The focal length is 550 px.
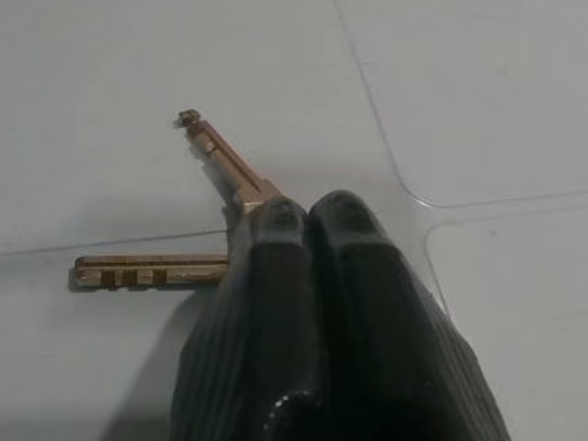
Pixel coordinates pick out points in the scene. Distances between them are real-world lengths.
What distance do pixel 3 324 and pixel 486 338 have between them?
93 millimetres

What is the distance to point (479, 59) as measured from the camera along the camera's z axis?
185 millimetres

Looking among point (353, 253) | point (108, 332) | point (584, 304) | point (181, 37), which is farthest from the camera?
point (181, 37)

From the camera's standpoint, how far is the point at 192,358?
0.220 feet

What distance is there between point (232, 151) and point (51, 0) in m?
0.08

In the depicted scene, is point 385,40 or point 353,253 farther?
point 385,40

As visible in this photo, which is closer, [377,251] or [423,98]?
[377,251]

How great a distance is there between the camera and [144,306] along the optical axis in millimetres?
103

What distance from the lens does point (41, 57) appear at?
14.0cm

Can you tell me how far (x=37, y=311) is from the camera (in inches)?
3.88

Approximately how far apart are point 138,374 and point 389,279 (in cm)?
5.1

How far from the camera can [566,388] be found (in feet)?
0.38

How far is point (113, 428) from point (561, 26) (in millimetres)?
213

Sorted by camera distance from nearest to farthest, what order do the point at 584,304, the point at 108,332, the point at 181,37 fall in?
the point at 108,332
the point at 584,304
the point at 181,37

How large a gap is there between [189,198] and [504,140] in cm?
9.5

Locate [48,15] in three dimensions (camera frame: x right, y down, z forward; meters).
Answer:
(-0.070, -0.059, 0.151)

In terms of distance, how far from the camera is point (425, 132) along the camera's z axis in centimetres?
15.4

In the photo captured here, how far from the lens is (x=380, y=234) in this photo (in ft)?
0.26

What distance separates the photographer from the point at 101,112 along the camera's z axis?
13.1 cm

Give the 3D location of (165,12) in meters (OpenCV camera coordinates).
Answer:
(-0.039, -0.063, 0.164)

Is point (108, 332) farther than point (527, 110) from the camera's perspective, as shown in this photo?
No

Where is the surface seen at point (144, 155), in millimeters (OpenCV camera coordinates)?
(-34, -15, 125)

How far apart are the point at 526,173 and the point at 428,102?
0.114 feet
